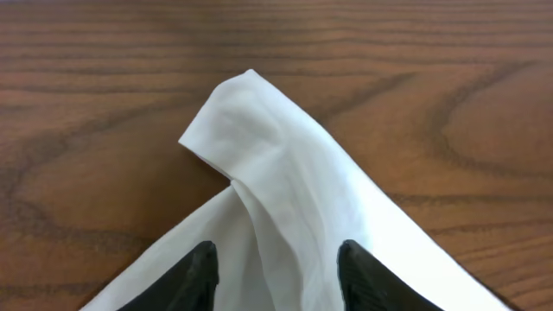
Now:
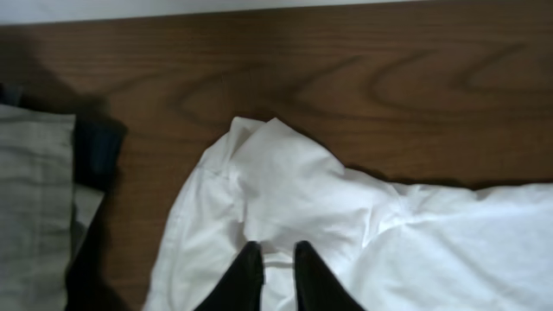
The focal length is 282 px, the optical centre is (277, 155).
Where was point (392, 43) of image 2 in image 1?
[459, 53]
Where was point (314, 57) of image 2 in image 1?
[325, 77]
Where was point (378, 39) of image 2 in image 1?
[435, 46]
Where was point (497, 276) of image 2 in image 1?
out of view
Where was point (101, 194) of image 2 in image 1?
out of view
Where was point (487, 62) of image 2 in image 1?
out of view
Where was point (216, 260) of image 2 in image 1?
out of view
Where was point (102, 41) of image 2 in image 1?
out of view
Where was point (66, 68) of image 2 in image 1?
out of view
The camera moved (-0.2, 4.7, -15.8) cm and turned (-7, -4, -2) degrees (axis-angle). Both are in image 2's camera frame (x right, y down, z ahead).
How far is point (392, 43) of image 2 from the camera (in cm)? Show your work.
Match in image 1: (459, 53)
Lens distortion: small
Corrected for the turn = (459, 53) rotated by (7, 4, 2) degrees = (504, 13)
Disparity in x = 504 - 392 = 112 px
Pixels from centre = 504 - 277 = 227 px
Depth = (focal length · move right - pixels from centre · move ahead) / disparity = (282 · (-0.2) - 227 · (-15.8)) / 112 = (-56.4 - (-3586.6)) / 112 = 3530.2 / 112 = 31.5 cm
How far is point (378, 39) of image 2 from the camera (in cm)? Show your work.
Match in image 1: (435, 46)
Lens distortion: small
Corrected for the turn = (435, 46) rotated by (7, 4, 2) degrees = (477, 5)
Disparity in x = 477 - 378 = 99 px
Pixels from centre = 477 - 277 = 200 px
Depth = (focal length · move right - pixels from centre · move ahead) / disparity = (282 · (-0.2) - 200 · (-15.8)) / 99 = (-56.4 - (-3160)) / 99 = 3103.6 / 99 = 31.3 cm
